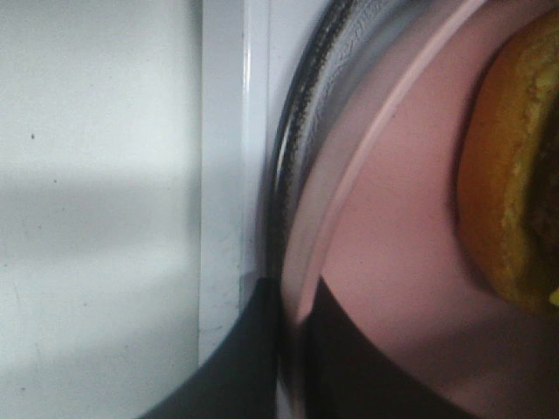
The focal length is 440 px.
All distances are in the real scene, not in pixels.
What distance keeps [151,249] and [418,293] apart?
0.094 metres

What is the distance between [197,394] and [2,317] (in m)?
0.105

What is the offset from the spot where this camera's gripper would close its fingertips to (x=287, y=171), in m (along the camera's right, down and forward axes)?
(0.002, -0.038, 0.015)

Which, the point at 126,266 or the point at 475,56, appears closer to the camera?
the point at 475,56

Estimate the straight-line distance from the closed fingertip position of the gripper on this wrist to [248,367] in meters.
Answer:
0.047

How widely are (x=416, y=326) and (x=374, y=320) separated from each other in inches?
0.66

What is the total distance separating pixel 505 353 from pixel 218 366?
4.79 inches

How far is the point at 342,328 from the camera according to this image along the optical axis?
3.52 inches

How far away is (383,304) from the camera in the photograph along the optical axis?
0.434 feet

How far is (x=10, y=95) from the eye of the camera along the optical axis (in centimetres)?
13.1

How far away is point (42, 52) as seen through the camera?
5.28 inches

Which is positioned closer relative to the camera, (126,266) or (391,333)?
(391,333)

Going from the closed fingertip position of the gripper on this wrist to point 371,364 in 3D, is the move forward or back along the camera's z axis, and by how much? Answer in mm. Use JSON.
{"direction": "back", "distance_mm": 44}

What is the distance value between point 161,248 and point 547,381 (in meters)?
0.148

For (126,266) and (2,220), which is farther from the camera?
(126,266)

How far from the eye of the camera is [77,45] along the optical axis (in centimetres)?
13.9

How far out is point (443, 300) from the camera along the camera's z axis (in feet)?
0.462

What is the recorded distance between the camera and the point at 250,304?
0.322 feet

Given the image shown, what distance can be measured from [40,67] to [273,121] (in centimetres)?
7.3

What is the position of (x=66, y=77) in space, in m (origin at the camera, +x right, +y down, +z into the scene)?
(-0.067, -0.036, 0.139)

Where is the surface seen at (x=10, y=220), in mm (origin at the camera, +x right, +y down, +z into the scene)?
(-83, 8, 135)

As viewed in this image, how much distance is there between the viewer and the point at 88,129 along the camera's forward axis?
14.4 centimetres

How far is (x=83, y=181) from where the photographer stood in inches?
5.70

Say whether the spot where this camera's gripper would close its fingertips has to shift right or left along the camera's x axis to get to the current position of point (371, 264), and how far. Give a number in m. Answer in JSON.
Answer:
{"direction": "right", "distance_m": 0.027}

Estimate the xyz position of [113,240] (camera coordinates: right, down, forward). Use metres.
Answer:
(-0.058, 0.016, 0.152)
